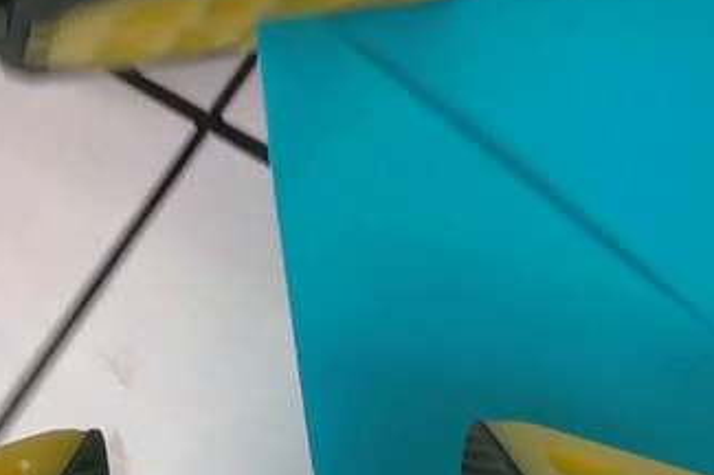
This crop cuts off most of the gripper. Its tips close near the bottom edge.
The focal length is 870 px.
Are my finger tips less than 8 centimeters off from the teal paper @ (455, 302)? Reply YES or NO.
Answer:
YES
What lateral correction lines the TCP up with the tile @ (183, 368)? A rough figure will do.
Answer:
2 centimeters left
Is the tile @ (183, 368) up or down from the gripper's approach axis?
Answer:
down
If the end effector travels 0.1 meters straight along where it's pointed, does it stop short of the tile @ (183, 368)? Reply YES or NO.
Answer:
NO
